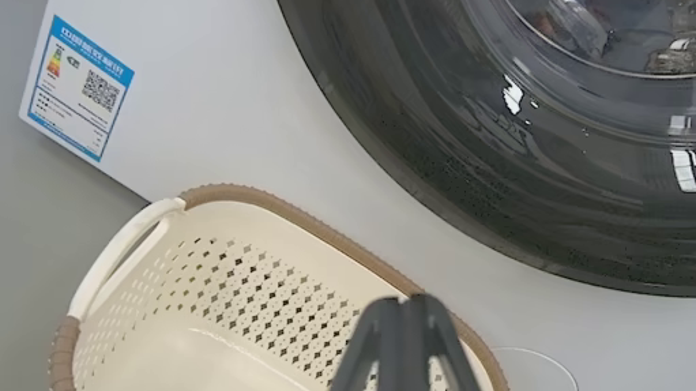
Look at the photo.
Suppose the basket at (228,288) gets flicked horizontally so it crosses the whole picture before leaving. Does it go left or right? -> right
Which side edge of the frame is the basket at (228,288) farthest from: left or right? -> right
